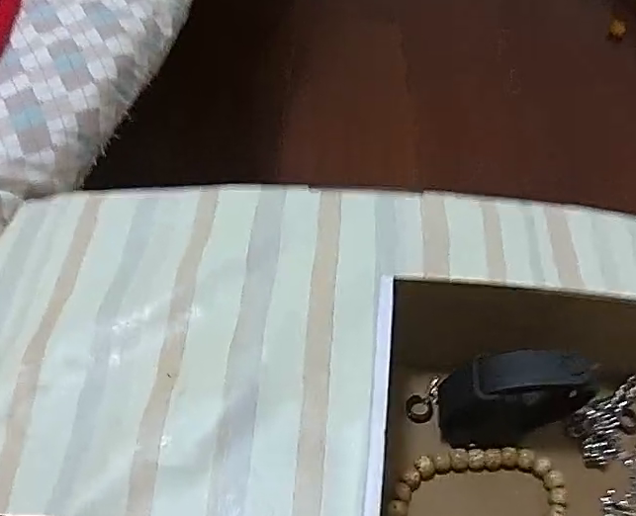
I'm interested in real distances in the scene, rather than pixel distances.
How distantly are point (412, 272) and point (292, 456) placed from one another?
0.416 feet

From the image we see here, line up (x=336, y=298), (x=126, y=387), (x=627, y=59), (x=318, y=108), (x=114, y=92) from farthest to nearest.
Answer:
(x=627, y=59) > (x=318, y=108) > (x=114, y=92) > (x=336, y=298) > (x=126, y=387)

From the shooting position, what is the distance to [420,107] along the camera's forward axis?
1179 mm

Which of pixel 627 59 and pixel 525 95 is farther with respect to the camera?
pixel 627 59

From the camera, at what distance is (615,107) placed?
3.974 feet

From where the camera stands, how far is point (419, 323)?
26.9 cm

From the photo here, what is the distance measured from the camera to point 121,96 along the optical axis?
0.537 m

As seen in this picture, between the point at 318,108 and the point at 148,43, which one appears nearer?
the point at 148,43

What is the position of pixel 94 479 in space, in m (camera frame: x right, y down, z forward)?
(-0.108, 0.103, 0.263)

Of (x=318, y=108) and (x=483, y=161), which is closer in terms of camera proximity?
(x=483, y=161)

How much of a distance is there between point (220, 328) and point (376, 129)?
34.42 inches

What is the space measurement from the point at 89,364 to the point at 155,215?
0.112m

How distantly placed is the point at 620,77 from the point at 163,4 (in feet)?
3.666

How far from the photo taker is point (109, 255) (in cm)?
35.7

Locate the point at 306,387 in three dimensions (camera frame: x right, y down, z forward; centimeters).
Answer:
(-0.6, 6.3, 29.3)

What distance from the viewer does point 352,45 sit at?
53.01 inches

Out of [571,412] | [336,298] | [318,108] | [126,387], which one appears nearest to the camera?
[571,412]

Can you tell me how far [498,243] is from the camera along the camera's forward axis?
35.2 cm

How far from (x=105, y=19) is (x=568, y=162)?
0.851 meters

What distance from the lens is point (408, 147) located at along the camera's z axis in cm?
109.3

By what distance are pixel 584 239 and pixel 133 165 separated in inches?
35.42

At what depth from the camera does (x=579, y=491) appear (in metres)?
0.250

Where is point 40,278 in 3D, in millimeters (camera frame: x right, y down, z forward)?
(-171, 6, 350)
